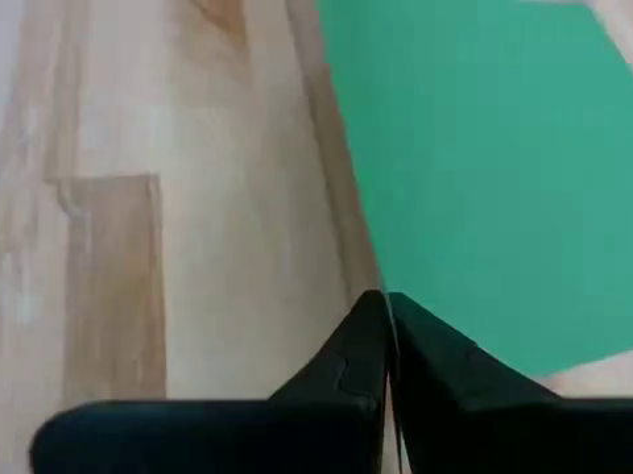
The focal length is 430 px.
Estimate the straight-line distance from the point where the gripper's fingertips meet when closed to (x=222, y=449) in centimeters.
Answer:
7.8

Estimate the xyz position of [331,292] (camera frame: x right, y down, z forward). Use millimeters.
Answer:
(7, 24, 185)

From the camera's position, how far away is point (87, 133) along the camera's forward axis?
206 mm

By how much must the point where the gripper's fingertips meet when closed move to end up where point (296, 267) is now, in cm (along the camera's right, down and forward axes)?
(-2.7, -0.5, 8.0)

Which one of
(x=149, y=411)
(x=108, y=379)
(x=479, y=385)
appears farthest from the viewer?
(x=108, y=379)

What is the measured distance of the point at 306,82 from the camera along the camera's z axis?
238 millimetres

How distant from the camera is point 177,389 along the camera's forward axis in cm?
16.2

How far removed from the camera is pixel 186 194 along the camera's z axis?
198mm

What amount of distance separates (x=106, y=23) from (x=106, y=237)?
0.427ft

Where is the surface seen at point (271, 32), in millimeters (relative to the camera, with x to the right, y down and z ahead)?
(-26, -120, 251)

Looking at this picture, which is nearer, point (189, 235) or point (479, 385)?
point (479, 385)

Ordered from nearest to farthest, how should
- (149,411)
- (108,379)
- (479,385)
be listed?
(149,411), (479,385), (108,379)

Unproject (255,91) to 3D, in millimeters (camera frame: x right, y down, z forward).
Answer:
(-32, -78, 230)

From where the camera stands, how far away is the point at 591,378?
17.9 cm

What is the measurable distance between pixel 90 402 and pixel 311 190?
124mm

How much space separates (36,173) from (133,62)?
77mm

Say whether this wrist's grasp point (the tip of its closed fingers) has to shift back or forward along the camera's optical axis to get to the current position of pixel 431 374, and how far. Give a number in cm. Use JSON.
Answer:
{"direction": "back", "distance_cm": 4.3}

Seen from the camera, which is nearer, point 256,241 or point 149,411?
point 149,411

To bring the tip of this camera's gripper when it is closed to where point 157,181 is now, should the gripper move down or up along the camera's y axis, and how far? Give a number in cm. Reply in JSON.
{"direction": "up", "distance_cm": 4.4}

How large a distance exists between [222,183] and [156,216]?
0.107 feet

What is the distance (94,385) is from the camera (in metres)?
0.16

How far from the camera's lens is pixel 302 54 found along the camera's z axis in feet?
0.81

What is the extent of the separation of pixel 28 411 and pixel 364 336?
0.14 meters

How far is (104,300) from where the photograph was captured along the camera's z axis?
0.17 m

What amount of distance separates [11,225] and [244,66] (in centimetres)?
13.5

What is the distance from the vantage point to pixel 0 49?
22.1 centimetres

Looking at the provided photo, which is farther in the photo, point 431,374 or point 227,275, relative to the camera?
point 227,275
